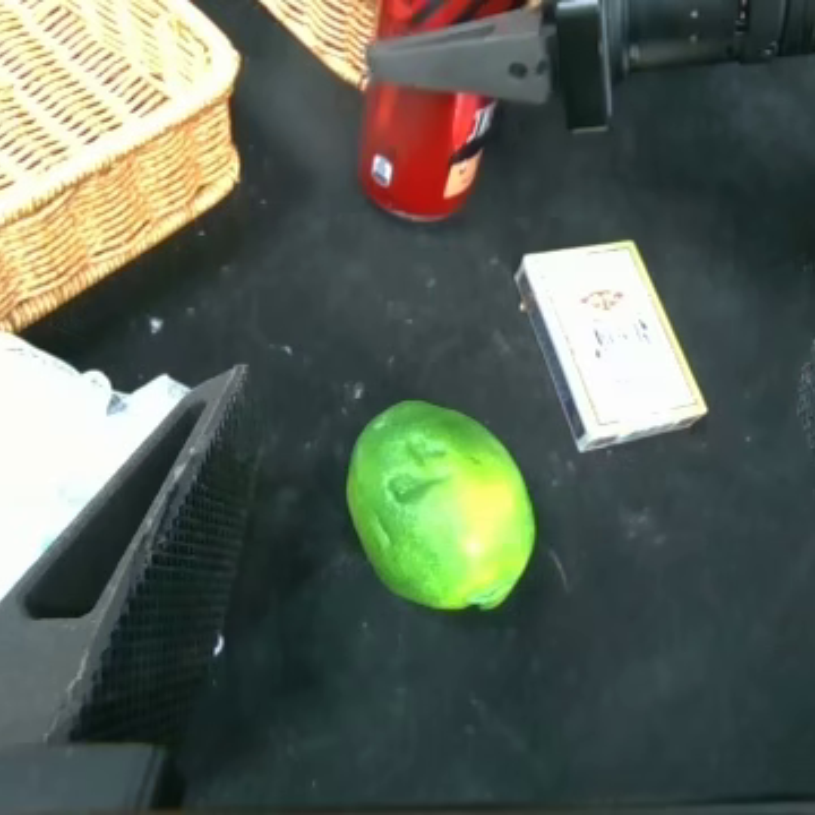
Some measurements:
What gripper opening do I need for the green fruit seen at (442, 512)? 6.4 centimeters.
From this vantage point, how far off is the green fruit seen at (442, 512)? 24.8 centimeters.
